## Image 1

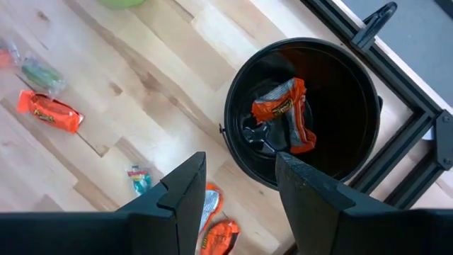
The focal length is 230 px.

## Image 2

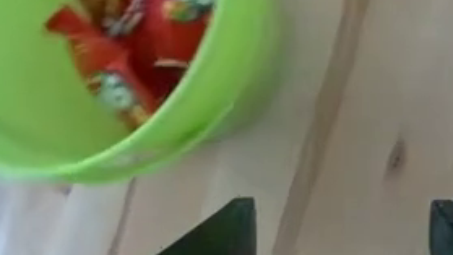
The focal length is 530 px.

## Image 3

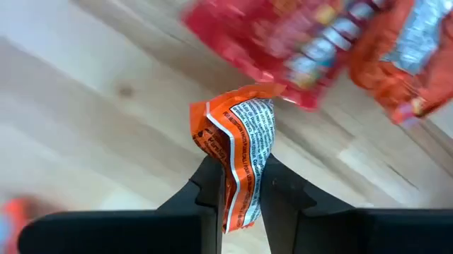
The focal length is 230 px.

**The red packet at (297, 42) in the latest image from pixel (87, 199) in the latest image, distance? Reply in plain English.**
approx 14.6 cm

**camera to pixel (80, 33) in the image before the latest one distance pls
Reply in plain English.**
Estimated at 23.2 cm.

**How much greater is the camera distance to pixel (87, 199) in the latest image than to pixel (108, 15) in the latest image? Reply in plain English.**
Pixel (87, 199) in the latest image is farther by 4.0 cm.

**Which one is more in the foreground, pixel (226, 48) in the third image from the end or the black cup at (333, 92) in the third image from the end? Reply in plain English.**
I'd say the black cup at (333, 92) in the third image from the end.

